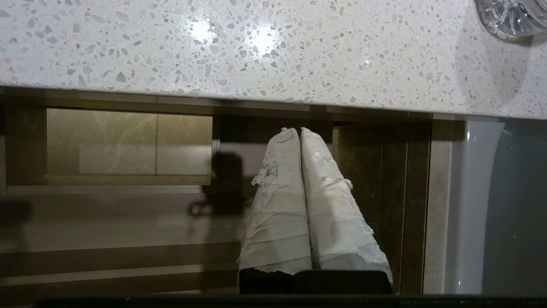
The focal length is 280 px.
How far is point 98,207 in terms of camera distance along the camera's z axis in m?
0.661

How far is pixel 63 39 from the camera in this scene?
0.462 ft

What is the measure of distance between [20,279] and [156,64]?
2.127 feet

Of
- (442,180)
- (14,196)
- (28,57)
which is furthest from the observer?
(14,196)

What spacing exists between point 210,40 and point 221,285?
563 millimetres

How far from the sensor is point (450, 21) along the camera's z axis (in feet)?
0.660

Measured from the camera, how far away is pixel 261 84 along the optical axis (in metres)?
0.167

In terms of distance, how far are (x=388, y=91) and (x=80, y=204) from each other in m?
0.730

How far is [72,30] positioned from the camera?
14.2cm

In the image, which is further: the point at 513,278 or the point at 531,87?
the point at 513,278

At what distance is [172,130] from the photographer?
93.5cm

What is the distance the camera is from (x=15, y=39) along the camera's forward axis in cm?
13.6

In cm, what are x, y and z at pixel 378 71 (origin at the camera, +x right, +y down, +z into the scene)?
(7.0, -5.7, 18.9)

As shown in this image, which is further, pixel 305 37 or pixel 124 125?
pixel 124 125

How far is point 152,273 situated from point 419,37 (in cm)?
64.2

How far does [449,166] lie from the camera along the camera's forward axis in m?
0.511

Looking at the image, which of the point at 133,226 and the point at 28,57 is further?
the point at 133,226

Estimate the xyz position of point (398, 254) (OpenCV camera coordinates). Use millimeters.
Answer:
(260, 209, 584)

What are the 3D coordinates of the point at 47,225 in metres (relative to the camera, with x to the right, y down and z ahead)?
(-0.533, 0.163, 0.636)

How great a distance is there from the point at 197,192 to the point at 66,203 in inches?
12.83

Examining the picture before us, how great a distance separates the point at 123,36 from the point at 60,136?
3.035ft

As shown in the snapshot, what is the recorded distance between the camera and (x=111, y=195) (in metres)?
0.666

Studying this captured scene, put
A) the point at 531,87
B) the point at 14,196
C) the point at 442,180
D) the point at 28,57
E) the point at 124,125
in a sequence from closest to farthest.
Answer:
the point at 28,57 < the point at 531,87 < the point at 442,180 < the point at 14,196 < the point at 124,125
